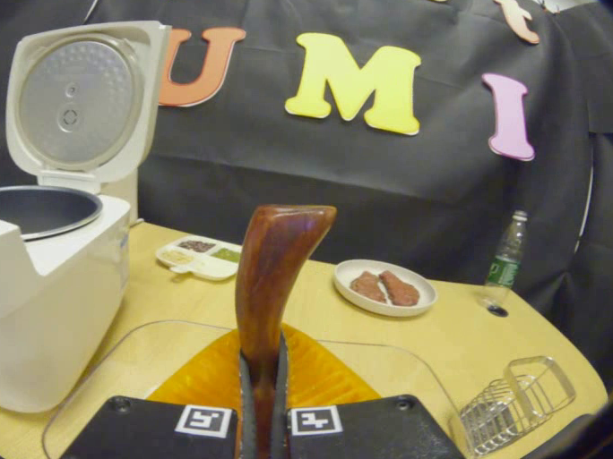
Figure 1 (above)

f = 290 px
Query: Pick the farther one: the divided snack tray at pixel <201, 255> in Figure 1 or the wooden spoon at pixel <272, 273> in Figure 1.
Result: the divided snack tray
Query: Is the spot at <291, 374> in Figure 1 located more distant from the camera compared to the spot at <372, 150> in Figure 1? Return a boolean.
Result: false
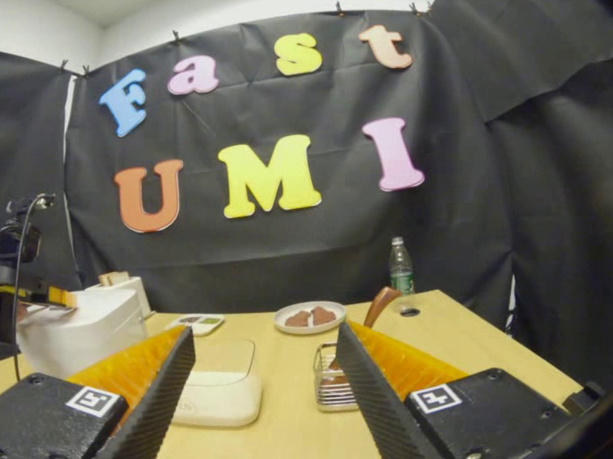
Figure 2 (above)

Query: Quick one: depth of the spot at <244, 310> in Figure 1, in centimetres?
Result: approx. 10.0 cm
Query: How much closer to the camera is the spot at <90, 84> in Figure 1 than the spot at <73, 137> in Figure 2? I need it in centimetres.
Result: 71.2 cm
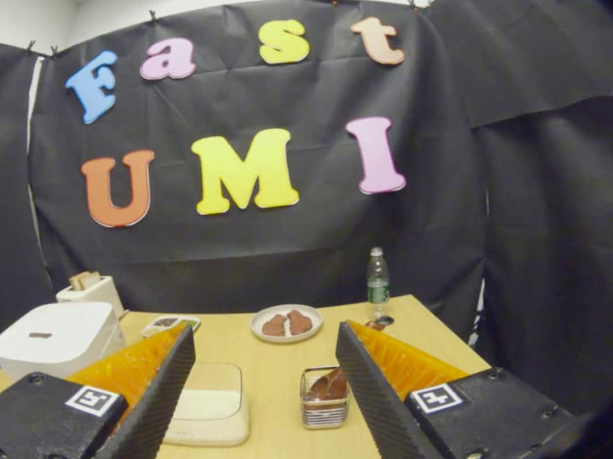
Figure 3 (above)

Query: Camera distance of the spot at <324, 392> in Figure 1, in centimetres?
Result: approx. 8.5 cm
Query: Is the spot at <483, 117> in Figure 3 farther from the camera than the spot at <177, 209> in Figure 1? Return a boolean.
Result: true
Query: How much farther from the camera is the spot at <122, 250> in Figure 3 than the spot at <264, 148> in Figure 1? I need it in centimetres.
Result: 21.9 cm
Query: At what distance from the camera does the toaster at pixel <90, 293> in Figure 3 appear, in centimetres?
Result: approx. 68.0 cm
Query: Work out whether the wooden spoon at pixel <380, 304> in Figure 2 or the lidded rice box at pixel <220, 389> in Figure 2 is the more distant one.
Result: the wooden spoon
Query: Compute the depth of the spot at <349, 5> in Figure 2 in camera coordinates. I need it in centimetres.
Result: approx. 102.2 cm
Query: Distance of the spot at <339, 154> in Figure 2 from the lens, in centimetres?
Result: approx. 103.0 cm
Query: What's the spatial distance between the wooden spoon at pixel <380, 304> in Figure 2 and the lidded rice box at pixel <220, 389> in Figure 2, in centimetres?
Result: approx. 26.3 cm
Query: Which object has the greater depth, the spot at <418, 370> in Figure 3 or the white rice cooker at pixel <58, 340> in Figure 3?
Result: the white rice cooker at pixel <58, 340> in Figure 3
